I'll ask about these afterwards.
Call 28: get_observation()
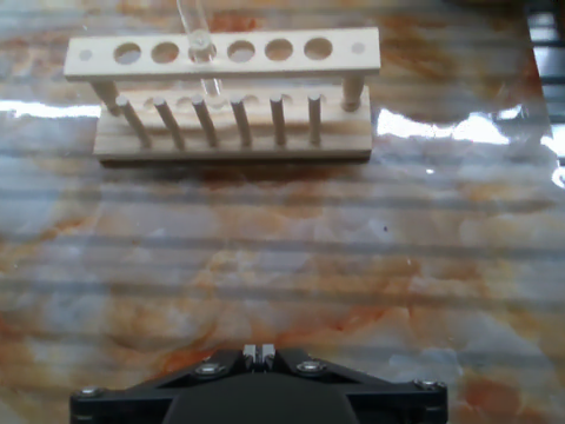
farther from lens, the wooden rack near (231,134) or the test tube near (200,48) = the wooden rack
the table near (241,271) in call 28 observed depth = 41.7 cm
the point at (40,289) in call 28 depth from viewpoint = 42.1 cm
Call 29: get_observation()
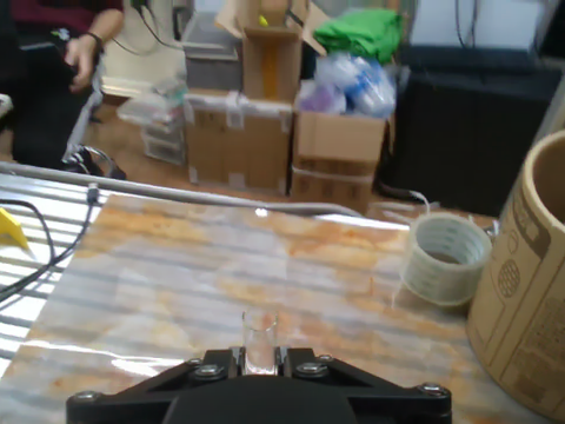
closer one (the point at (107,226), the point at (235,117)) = the point at (107,226)
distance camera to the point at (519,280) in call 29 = 47.3 cm
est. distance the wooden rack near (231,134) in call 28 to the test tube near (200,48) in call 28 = 8.3 cm
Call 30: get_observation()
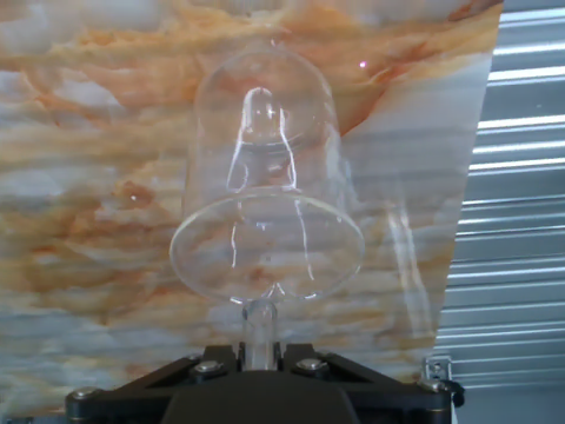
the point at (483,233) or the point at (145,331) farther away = the point at (145,331)
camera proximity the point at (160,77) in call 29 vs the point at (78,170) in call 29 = the point at (78,170) in call 29
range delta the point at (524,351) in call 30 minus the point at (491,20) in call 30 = 32.3 cm
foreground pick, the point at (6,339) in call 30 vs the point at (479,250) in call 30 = the point at (479,250) in call 30
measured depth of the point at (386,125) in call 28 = 46.0 cm
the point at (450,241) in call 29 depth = 64.8 cm
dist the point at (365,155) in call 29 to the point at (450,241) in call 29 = 111.5 cm
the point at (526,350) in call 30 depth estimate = 61.9 cm
